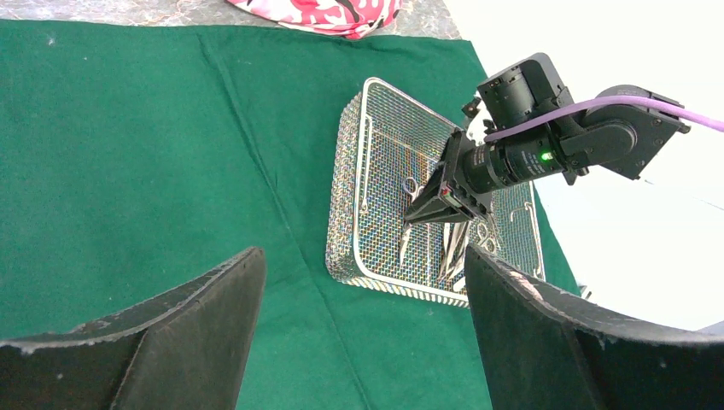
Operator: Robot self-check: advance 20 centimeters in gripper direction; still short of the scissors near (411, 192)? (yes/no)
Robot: Yes
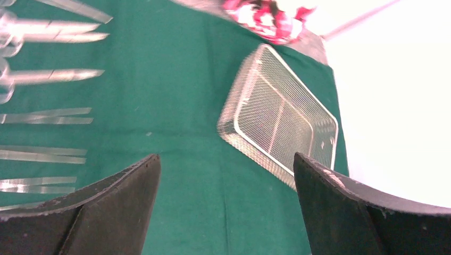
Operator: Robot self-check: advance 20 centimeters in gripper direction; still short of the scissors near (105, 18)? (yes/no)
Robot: Yes
